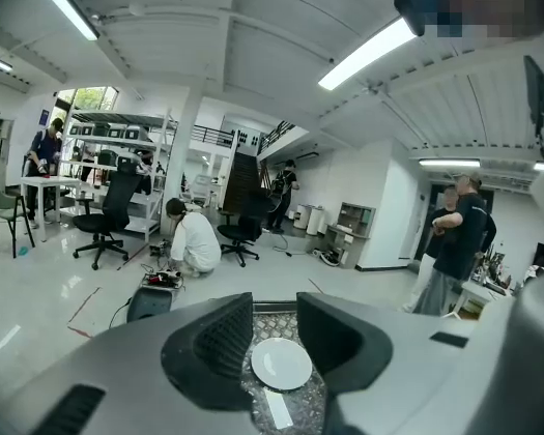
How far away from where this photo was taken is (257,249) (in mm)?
2974

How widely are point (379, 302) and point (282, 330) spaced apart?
218.2 cm

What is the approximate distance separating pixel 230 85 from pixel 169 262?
10.170ft

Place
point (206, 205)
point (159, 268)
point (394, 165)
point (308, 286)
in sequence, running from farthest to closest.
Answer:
point (206, 205) > point (394, 165) > point (308, 286) > point (159, 268)

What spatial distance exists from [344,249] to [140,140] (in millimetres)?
4071

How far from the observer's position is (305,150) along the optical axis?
5034 mm

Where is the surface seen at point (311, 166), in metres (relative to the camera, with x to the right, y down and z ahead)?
(1.390, -1.815, 5.285)

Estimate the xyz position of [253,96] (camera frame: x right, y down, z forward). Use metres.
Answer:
(-0.350, -2.267, 2.494)

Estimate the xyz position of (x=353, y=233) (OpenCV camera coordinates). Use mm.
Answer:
(1581, 313, 2817)

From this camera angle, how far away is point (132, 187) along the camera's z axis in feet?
4.801

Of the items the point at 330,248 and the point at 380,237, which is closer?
the point at 380,237

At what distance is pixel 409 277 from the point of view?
3004mm

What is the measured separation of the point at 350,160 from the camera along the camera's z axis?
3.602 m

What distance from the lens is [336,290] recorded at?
2017 mm

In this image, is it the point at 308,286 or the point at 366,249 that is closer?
the point at 308,286

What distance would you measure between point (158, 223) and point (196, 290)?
1776 mm

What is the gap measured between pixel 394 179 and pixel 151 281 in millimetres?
4191

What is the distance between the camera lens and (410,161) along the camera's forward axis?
2.817m

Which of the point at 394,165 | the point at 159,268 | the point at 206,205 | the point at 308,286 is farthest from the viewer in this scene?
the point at 206,205

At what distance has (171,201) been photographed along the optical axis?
1.539 metres

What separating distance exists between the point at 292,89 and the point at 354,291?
11.102ft

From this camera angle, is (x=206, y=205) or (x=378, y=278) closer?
(x=378, y=278)

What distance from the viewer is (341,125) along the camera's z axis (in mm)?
2833
